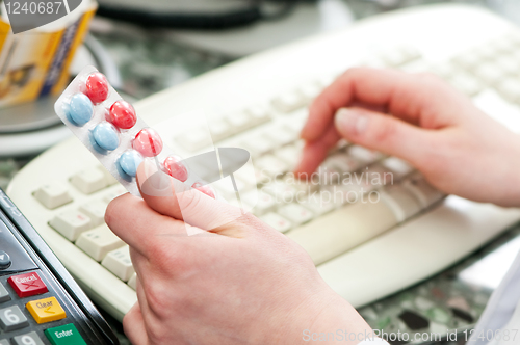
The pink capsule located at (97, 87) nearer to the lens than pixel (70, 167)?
yep

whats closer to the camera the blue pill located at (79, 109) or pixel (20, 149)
blue pill located at (79, 109)

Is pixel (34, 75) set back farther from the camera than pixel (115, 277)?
yep

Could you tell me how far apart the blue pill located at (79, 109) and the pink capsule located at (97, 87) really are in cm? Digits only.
1.2

